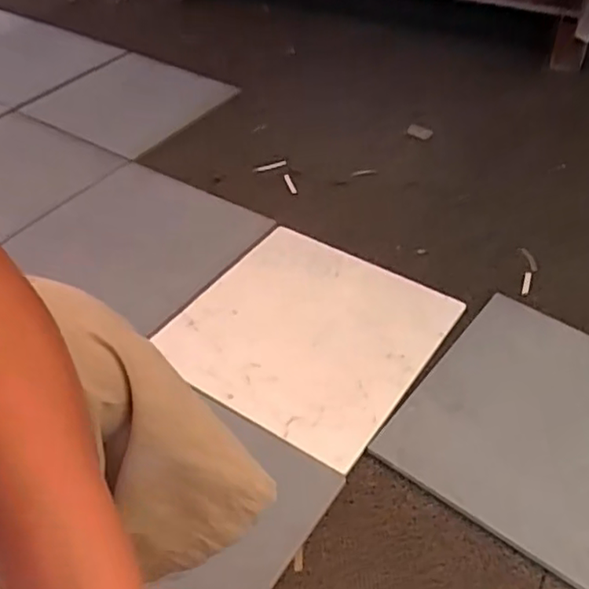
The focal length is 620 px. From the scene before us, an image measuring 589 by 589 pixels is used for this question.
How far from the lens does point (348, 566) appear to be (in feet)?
1.874

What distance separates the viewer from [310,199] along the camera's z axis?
1.074 m

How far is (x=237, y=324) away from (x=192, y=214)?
0.227 m

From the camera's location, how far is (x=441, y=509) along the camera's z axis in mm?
613

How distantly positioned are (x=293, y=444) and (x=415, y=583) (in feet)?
0.625

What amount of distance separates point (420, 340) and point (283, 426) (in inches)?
8.43

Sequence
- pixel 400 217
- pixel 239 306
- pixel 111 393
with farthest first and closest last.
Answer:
pixel 400 217 > pixel 239 306 > pixel 111 393

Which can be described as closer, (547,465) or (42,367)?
(42,367)

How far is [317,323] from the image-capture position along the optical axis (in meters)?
0.797

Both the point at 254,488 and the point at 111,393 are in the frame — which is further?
the point at 254,488

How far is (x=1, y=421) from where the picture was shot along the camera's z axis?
217 millimetres

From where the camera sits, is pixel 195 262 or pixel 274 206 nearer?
pixel 195 262

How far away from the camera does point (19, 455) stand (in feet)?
0.702

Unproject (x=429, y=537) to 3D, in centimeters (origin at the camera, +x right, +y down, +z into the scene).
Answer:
(13.2, 23.9, 59.0)

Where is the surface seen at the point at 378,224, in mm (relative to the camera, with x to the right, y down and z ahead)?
(142, -116, 1048)

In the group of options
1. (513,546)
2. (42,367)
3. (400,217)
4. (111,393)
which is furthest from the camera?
(400,217)

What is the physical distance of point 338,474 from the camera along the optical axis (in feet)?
2.106

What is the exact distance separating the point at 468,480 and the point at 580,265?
1.431 ft

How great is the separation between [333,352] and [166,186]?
460mm

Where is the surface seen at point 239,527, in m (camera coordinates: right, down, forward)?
(-0.036, 0.149, 0.386)

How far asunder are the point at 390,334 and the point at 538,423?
0.675ft

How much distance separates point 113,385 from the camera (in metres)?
0.315

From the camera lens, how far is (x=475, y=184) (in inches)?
41.43
